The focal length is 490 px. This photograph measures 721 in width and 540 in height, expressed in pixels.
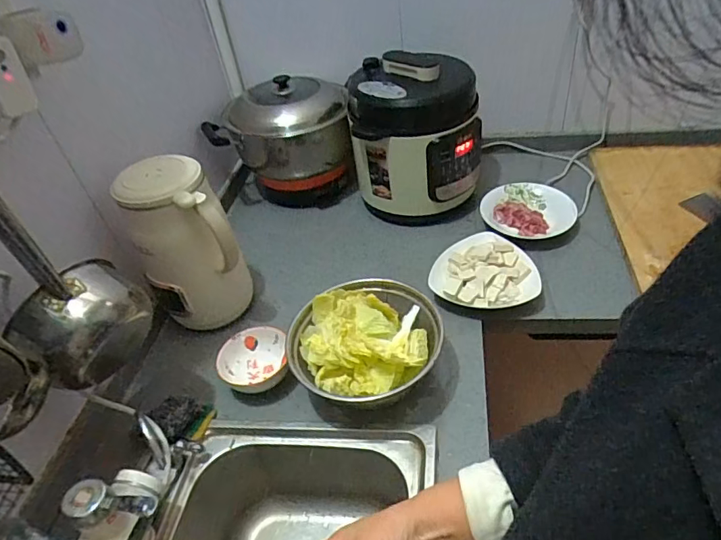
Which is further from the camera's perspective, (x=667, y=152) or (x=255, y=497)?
(x=667, y=152)

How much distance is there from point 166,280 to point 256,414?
25.8 cm

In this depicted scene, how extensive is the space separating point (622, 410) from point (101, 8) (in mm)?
1109

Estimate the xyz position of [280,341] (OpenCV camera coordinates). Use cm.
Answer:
(-13.0, 11.8, 82.5)

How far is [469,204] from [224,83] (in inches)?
23.52

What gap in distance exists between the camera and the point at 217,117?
1100 millimetres

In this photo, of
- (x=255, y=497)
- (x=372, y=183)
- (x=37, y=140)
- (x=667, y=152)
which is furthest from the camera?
(x=667, y=152)

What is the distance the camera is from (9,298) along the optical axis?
641 mm

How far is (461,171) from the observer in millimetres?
991

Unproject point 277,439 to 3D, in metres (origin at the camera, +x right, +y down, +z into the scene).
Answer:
(-0.120, 0.249, 0.738)

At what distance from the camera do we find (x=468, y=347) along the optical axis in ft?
2.632

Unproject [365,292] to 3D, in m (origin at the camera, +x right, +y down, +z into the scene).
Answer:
(0.010, 0.037, 0.802)

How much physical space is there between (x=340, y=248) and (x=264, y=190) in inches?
10.16

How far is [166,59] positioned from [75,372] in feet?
2.365

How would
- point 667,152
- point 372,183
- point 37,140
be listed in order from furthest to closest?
point 667,152, point 372,183, point 37,140

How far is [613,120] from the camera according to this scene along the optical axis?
1116mm

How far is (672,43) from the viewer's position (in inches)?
42.68

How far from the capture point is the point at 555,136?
3.768ft

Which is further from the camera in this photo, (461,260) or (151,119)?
(151,119)

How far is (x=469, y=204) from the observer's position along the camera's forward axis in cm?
103.0

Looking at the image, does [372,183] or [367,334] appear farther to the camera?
[372,183]

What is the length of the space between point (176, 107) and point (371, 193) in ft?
1.664

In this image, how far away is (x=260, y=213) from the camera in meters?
1.127
